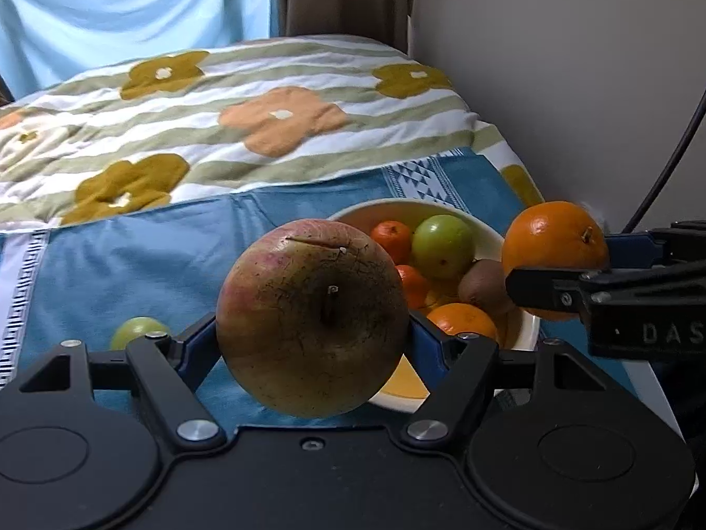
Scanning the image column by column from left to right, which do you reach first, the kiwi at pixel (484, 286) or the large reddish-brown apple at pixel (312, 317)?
the large reddish-brown apple
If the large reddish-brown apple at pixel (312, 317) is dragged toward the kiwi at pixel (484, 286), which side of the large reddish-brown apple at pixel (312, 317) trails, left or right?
left
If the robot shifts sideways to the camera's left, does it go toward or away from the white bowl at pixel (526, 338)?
away from
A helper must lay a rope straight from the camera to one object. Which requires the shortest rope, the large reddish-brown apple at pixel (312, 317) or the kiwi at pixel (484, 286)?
the large reddish-brown apple
